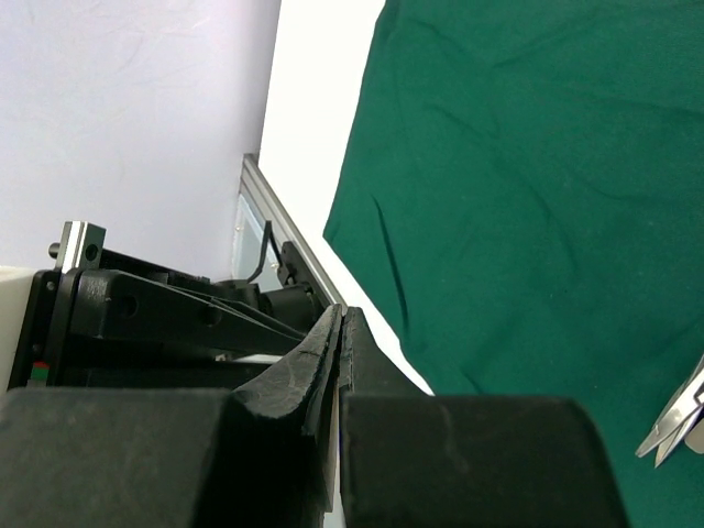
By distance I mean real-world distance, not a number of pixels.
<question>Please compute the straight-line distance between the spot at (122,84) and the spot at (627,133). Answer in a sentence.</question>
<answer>The estimated distance from the spot at (627,133) to the spot at (122,84) is 0.57 m.</answer>
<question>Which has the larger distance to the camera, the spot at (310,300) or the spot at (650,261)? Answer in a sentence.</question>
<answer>Of the two, the spot at (310,300) and the spot at (650,261), the farther is the spot at (310,300).</answer>
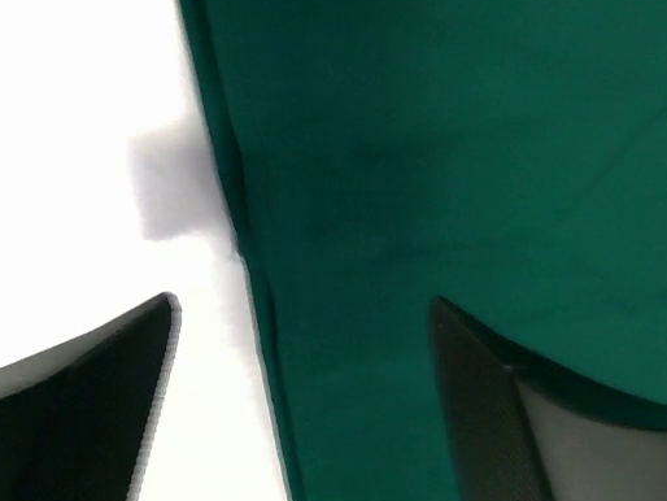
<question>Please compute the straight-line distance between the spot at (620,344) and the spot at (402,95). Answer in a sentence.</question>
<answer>The estimated distance from the spot at (402,95) to the spot at (620,344) is 0.18 m.</answer>
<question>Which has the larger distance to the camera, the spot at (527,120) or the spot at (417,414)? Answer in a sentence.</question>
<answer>Of the two, the spot at (527,120) and the spot at (417,414), the farther is the spot at (417,414).</answer>
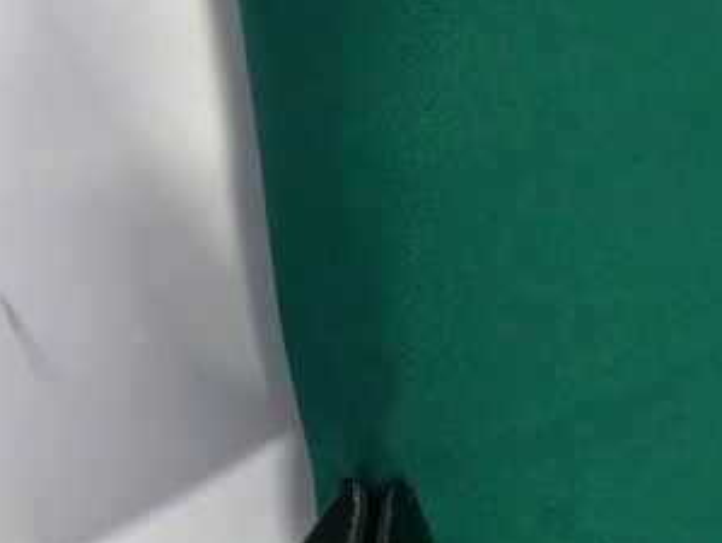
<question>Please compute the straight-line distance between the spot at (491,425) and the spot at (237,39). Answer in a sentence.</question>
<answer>The estimated distance from the spot at (237,39) to the spot at (491,425) is 0.08 m.</answer>
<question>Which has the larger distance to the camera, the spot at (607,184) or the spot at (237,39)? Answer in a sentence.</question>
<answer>Of the two, the spot at (607,184) and the spot at (237,39), the farther is the spot at (607,184).</answer>
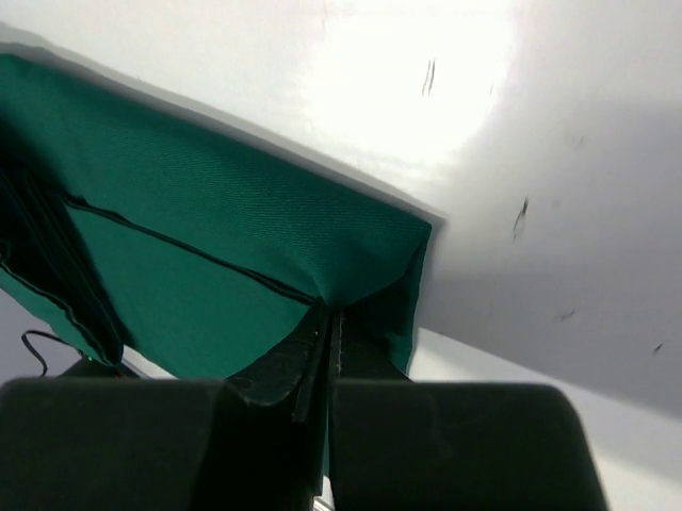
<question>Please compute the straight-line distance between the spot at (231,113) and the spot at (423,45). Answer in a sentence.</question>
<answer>The estimated distance from the spot at (423,45) to the spot at (231,113) is 0.07 m.</answer>
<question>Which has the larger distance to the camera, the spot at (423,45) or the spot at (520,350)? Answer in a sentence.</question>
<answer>Of the two, the spot at (423,45) and the spot at (520,350), the farther is the spot at (520,350).</answer>
